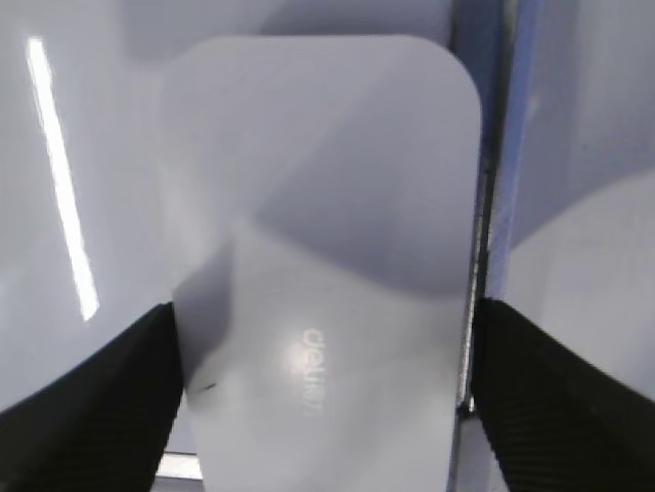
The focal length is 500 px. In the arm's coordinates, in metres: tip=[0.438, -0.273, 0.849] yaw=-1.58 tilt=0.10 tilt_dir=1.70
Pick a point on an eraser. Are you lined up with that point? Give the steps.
Eraser: at (322, 268)
Spot straight below the gripper: (325, 332)
Error right in the image ~ 0.000 m
Error up in the image ~ 0.023 m
Image right, in the arm's axes = (cos(yaw), sin(yaw)) = (cos(-1.58), sin(-1.58)) = (-0.009, -1.000)
Image up, in the arm's axes = (-sin(yaw), cos(yaw)) = (1.000, -0.009)
Move = error right * image right + error up * image up = 0.000 * (-0.009, -1.000) + 0.023 * (1.000, -0.009) = (0.023, 0.000) m
Target = tip + move = (0.438, -0.273) + (0.023, 0.000) = (0.461, -0.273) m
Length of the move = sqrt(0.023**2 + 0.000**2) = 0.023 m
Lined up (within 0.02 m)? 0.023 >= 0.02, so no
